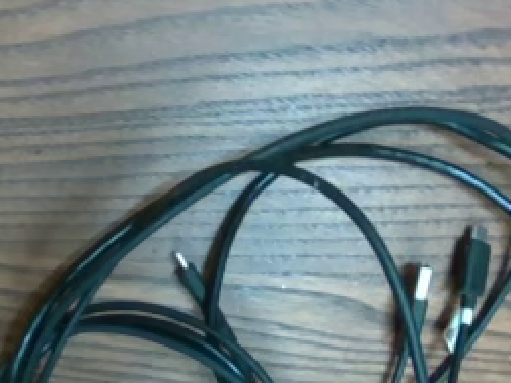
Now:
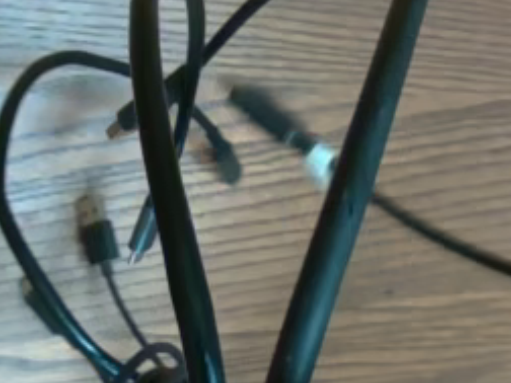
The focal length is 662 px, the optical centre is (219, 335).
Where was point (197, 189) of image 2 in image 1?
out of view
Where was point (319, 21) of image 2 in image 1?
out of view
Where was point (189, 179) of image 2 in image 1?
out of view
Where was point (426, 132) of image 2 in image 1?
out of view
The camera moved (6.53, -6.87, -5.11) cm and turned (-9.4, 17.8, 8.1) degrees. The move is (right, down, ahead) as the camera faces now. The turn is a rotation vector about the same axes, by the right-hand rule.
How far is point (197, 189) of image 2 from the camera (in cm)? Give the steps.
Match in image 1: out of view, so can't triangulate
Depth ≈ 32.7 cm
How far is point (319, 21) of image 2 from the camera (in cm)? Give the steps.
Match in image 1: out of view, so can't triangulate
Depth ≈ 32.9 cm
